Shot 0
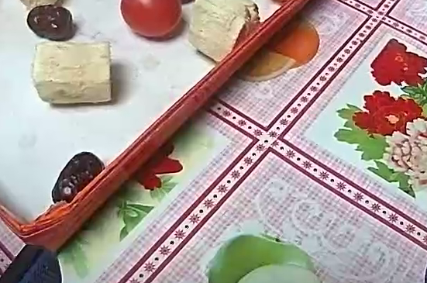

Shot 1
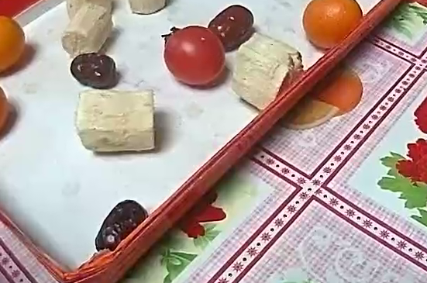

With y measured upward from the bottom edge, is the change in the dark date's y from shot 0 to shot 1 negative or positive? Negative
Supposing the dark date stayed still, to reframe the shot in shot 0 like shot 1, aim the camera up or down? Up
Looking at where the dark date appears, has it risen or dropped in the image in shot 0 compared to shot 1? Risen
